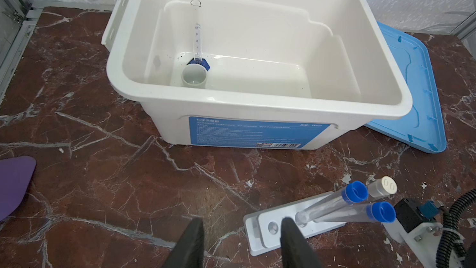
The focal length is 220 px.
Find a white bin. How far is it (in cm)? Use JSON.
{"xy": [304, 75], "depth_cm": 46.5}
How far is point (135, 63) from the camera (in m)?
0.228
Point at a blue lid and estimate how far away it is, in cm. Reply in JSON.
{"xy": [356, 191], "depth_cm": 19.7}
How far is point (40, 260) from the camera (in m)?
0.253
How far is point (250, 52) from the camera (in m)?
0.439
